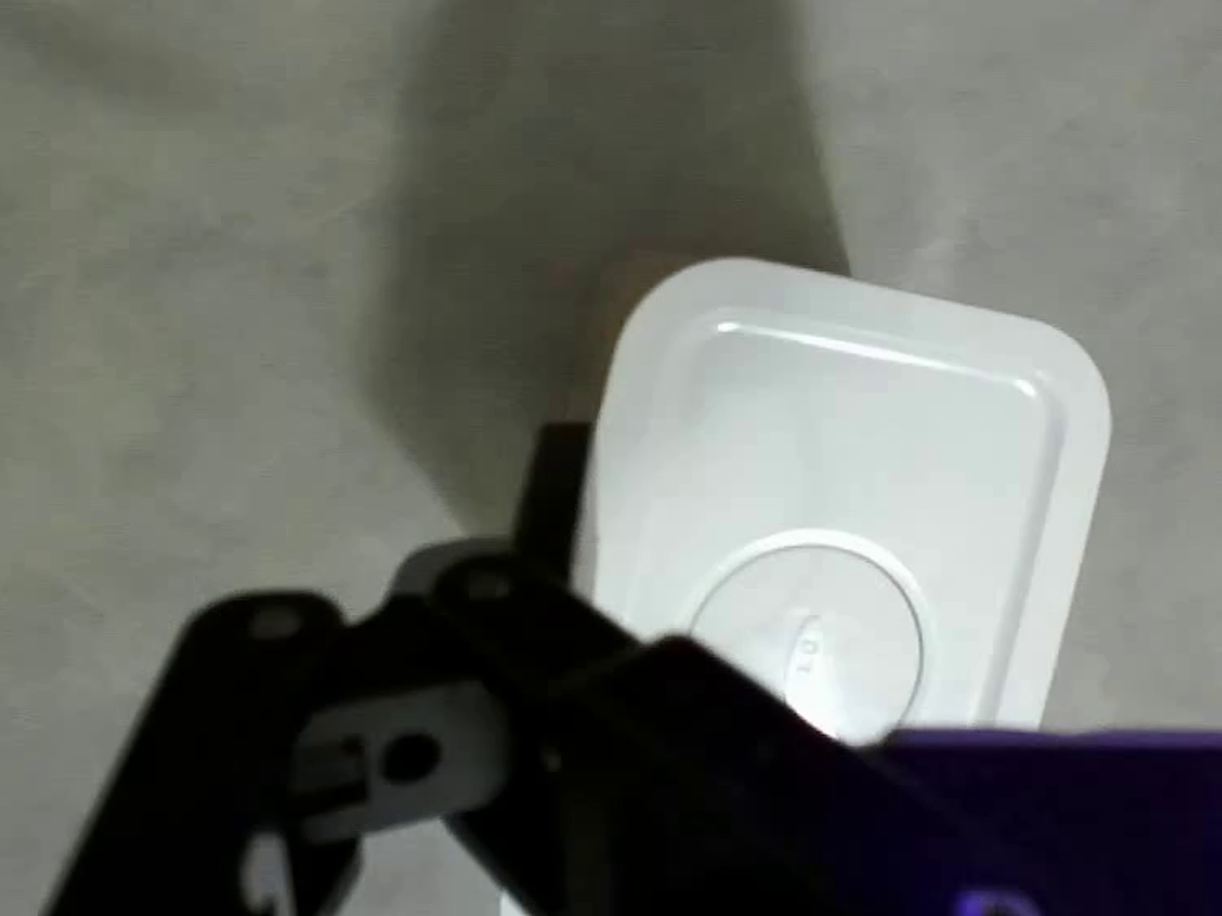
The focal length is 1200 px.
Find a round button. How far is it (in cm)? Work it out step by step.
Location: (804, 619)
Endpoints: (740, 566), (914, 697)
Apparent size = sqrt((914 - 740)**2 + (697 - 566)**2) = 218 px
True size ~ 4.7 cm
Distance = focal length * true size / apparent size = 1200 * 4.7 / 218 = 25.9 cm
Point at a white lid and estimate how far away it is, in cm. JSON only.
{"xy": [854, 431], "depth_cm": 24.0}
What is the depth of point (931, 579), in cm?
24.8
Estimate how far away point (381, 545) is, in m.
0.400
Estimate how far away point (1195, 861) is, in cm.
8.4
